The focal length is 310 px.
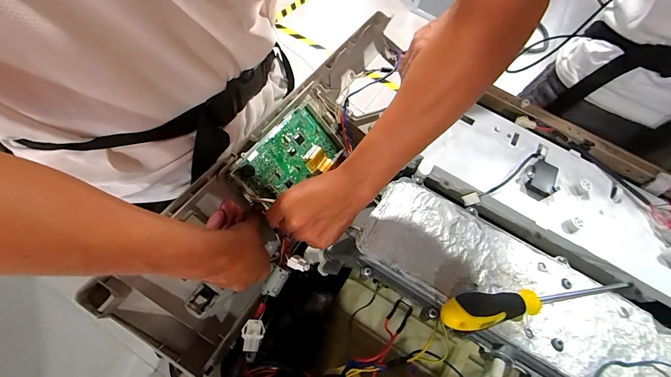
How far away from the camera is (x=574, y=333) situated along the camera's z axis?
0.32m

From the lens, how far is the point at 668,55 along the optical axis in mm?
466

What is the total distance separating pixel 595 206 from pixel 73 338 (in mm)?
1297

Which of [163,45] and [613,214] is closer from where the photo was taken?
[163,45]

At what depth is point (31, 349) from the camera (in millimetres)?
880

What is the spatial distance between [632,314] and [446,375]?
0.21 m

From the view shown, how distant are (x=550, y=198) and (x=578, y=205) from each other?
0.141ft

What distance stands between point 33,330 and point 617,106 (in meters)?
1.54

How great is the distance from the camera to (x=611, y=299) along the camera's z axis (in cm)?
33.9

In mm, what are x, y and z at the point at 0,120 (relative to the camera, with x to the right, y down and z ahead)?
(-220, -45, 201)

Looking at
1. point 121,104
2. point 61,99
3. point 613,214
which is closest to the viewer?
point 61,99

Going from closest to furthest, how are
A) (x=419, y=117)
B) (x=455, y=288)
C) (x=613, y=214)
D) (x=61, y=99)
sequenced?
(x=61, y=99), (x=419, y=117), (x=455, y=288), (x=613, y=214)

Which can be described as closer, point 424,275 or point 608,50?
point 424,275

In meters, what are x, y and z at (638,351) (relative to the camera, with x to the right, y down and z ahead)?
(0.308, 0.166, 0.311)

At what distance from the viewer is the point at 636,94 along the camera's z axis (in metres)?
0.51

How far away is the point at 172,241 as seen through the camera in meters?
0.22

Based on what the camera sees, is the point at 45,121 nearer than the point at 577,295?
Yes

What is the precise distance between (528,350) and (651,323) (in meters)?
0.15

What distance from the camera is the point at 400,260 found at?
0.33 metres

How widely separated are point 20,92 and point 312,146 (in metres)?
0.32

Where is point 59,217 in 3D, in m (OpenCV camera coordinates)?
(-0.145, 0.015, 0.161)

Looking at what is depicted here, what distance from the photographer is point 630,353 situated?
310mm

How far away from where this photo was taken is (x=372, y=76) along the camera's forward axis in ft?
1.69
